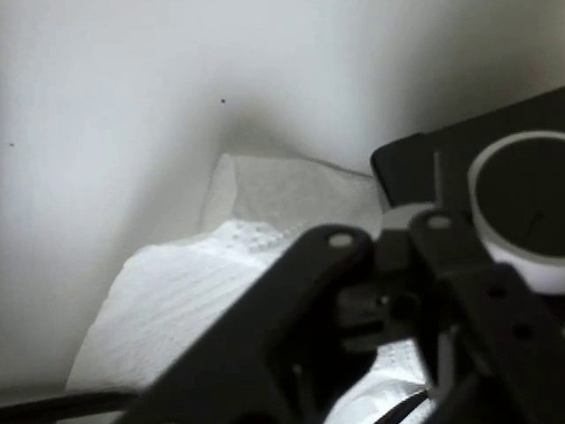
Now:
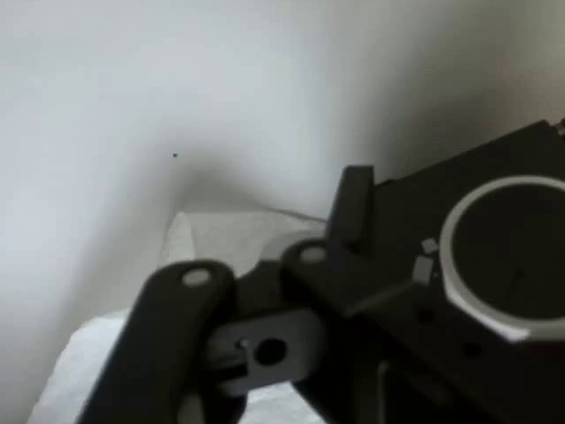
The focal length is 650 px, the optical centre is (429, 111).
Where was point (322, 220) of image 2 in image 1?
[357, 174]
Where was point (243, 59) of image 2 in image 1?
[289, 14]
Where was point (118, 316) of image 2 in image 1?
[168, 245]
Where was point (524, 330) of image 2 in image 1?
[542, 266]
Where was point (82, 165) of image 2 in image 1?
[141, 104]
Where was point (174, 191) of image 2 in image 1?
[220, 134]
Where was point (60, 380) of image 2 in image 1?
[114, 304]
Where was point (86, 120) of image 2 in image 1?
[146, 62]
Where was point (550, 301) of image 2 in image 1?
[562, 243]
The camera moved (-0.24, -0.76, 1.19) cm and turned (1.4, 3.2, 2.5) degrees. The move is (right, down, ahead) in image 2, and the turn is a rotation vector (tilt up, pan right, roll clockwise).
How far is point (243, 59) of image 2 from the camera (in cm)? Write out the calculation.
Match in image 1: (289, 14)
Lens distortion: small
Corrected for the turn = (289, 14) rotated by (-1.4, -3.2, -2.5) degrees = (247, 36)
Shift in y = 36 − 59 = -23 px
Pixels from centre = 36 − 111 = -75 px
Depth = (focal length × move down − pixels from centre × move ahead) / shift = (650 × (-0.76) − (-75) × 1.19) / (-23) = (-494 − (-89.25)) / (-23) = -404.75 / (-23) = 17.6 cm
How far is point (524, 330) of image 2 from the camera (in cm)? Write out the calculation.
Match in image 1: (542, 266)
Lens distortion: small
Corrected for the turn = (542, 266) rotated by (-1.4, -3.2, -2.5) degrees = (512, 277)
Shift in y = 277 − 330 = -53 px
Pixels from centre = 277 − 111 = 166 px
Depth = (focal length × move down − pixels from centre × move ahead) / shift = (650 × (-0.76) − 166 × 1.19) / (-53) = (-494 − 197.54) / (-53) = -691.54 / (-53) = 13.0 cm
